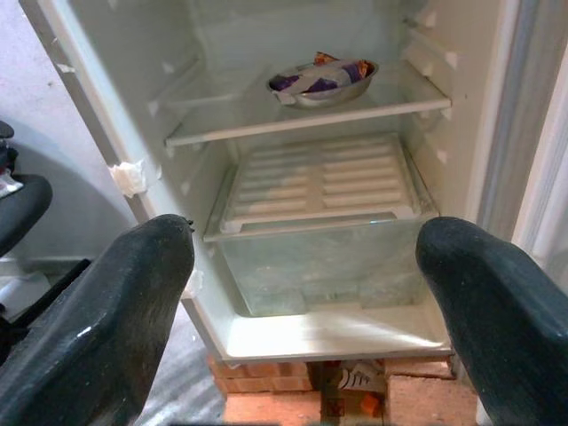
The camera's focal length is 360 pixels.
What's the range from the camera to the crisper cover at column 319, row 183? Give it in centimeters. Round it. 64 cm
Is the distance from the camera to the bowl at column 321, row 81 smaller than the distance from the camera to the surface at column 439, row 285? No
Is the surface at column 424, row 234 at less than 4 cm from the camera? No
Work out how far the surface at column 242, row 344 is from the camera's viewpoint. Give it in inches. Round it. 28 in
